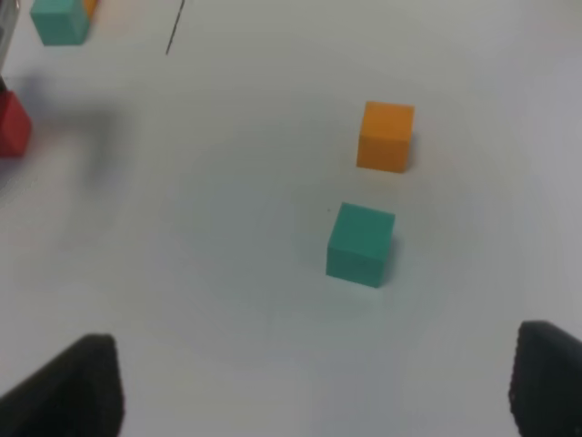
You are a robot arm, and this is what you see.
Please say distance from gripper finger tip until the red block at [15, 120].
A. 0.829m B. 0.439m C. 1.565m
B. 0.439m
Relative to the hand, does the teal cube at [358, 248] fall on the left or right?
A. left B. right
B. right
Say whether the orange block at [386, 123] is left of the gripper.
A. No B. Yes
A. No
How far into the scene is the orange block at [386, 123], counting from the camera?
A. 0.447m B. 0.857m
A. 0.447m
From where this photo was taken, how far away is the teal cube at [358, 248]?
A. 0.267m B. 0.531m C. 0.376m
C. 0.376m
